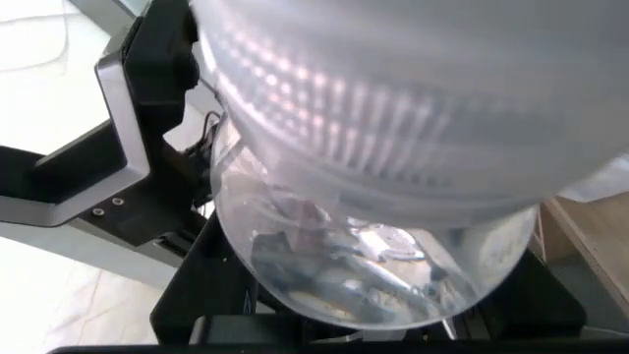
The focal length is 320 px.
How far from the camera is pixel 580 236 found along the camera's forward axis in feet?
1.634

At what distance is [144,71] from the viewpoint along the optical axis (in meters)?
0.158

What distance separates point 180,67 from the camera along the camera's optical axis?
16.5 centimetres

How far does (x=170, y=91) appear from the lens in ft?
0.546

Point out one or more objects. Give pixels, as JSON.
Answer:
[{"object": "clear plastic bottle", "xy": [394, 128]}]

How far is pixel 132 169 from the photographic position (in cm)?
20.6

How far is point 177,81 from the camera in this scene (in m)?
0.165

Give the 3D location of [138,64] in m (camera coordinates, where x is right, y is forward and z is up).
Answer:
(-0.087, 0.155, 0.054)

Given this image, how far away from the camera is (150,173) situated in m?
0.208

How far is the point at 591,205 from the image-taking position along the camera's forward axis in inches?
20.04

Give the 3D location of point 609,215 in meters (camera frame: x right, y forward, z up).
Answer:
(0.453, 0.491, -0.064)
